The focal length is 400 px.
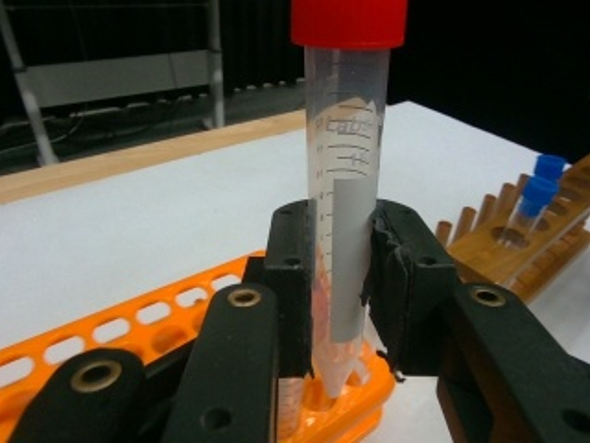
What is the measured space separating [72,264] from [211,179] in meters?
0.17

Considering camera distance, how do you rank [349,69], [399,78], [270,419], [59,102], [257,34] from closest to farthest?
[270,419]
[349,69]
[399,78]
[59,102]
[257,34]

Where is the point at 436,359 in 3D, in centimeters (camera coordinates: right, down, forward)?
(2.8, 2.8, 8.0)

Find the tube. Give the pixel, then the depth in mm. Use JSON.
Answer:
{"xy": [343, 222], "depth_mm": 86}

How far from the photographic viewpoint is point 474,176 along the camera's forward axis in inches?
19.20

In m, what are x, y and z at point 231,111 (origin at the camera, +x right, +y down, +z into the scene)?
(-0.361, -0.627, 2.299)

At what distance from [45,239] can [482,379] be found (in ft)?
1.21

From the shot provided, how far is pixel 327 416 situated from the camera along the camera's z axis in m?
0.18

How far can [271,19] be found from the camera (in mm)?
2362

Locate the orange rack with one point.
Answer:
(142, 320)

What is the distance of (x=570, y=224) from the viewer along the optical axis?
10.21 inches

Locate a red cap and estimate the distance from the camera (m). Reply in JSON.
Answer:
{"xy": [349, 23], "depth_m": 0.066}

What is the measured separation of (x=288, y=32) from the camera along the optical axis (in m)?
2.48

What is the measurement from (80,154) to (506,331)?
1.96 m

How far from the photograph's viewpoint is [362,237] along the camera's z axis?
3.52 inches

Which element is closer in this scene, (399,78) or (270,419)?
(270,419)

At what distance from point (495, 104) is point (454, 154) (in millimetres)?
674

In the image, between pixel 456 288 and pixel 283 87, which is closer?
pixel 456 288

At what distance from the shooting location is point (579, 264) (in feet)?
1.18

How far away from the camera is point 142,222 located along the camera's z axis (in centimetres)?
36.8
